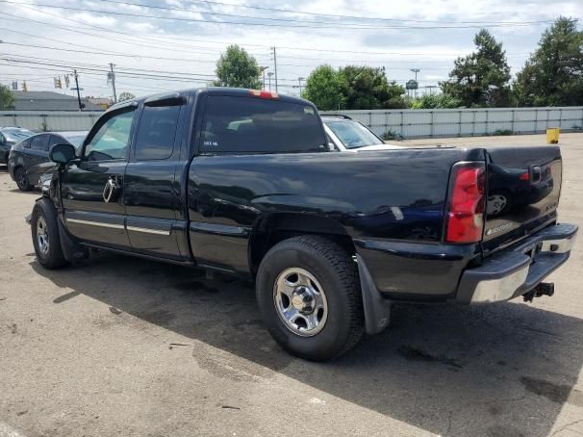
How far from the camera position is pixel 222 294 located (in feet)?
15.9

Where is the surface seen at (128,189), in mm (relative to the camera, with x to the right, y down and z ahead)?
(-1437, -259, 4388)

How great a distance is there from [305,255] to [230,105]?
1683mm

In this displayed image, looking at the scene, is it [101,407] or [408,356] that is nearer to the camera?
[101,407]

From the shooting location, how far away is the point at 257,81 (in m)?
60.2

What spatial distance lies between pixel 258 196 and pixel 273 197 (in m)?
0.14

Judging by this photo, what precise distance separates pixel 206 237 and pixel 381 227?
59.2 inches

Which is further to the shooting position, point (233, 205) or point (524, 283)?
point (233, 205)

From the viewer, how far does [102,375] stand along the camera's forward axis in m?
3.23

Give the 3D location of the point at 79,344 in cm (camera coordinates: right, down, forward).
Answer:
(-159, 94, 372)

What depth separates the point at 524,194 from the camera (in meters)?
3.14

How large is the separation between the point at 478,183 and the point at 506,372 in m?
1.34

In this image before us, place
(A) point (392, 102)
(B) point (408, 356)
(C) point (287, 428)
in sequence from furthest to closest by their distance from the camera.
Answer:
(A) point (392, 102) → (B) point (408, 356) → (C) point (287, 428)

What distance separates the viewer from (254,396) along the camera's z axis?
296cm

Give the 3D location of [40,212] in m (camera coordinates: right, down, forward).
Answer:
(-2.89, -0.07, 5.73)

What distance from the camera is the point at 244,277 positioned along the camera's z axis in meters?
3.85

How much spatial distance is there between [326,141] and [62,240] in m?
3.08

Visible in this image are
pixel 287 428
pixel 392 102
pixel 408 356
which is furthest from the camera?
pixel 392 102

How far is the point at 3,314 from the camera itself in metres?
4.37

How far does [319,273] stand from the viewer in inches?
123

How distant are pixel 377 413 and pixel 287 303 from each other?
3.20 feet

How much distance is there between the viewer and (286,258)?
328 centimetres
